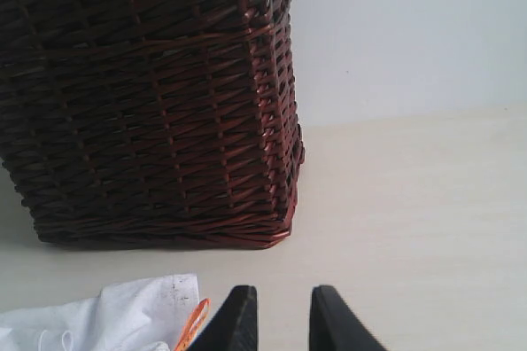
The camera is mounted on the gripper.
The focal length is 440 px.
[request] What's the along-axis gap between the gripper tips and the basket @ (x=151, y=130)?
[reply] about 26 centimetres
[request] Tell me the sideways distance I'd have to cover to line up with the small orange tag.
[reply] left: 6 centimetres
[request] Can you see if the basket is left of the fingertips? (Y/N)
[reply] Y
[request] How far forward, along the gripper's axis, is the small orange tag from the tips of the jaws?
[reply] about 19 centimetres
